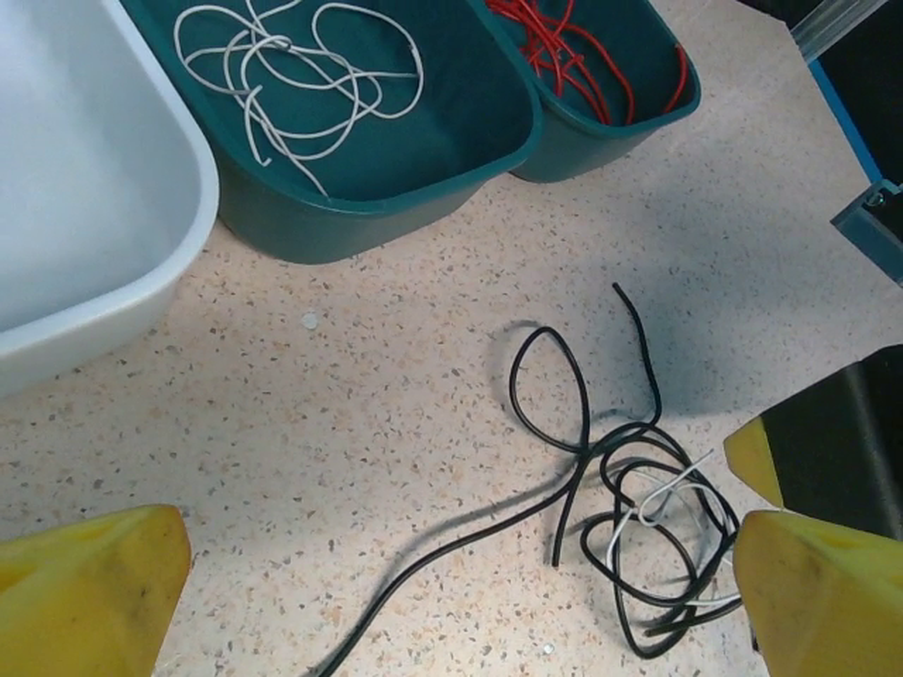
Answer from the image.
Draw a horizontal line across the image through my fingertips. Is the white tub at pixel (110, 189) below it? No.
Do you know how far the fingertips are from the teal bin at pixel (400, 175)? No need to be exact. It's 9 inches.
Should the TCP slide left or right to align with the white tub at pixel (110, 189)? Left!
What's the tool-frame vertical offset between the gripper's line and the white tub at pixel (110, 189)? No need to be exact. Approximately 1 inch up.
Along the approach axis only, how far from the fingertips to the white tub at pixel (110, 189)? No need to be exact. Looks like 6 inches.
